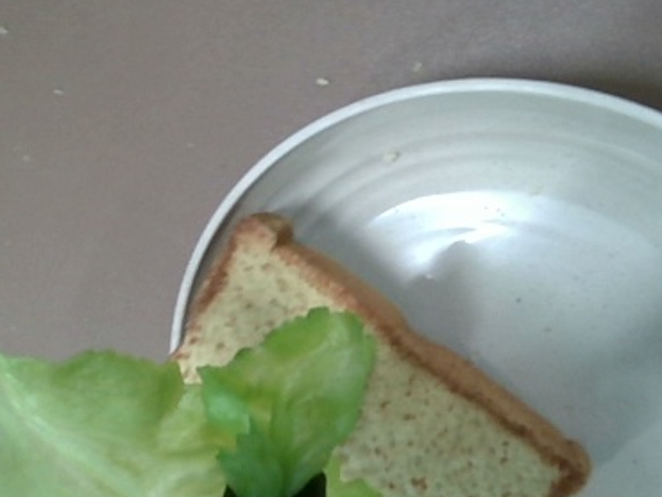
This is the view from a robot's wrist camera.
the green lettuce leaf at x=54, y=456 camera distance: 15.6 cm
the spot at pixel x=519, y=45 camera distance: 18.3 cm
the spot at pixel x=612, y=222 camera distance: 17.6 cm
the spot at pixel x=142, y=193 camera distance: 25.0 cm
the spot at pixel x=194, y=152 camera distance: 23.6 cm
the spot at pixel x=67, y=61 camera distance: 25.2 cm
